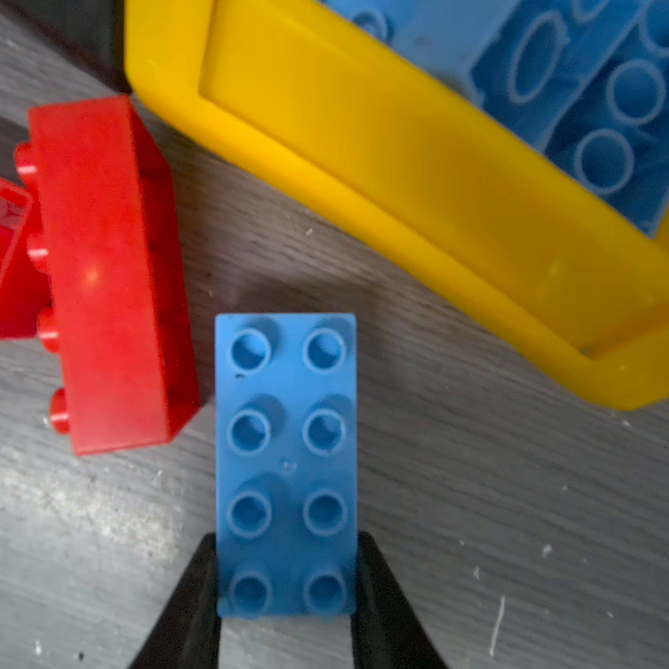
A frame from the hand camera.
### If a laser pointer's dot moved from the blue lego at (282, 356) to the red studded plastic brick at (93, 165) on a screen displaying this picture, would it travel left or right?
Left.

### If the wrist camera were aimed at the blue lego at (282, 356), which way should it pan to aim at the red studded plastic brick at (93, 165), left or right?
Left.

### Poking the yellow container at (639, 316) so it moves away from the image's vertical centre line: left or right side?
Left.

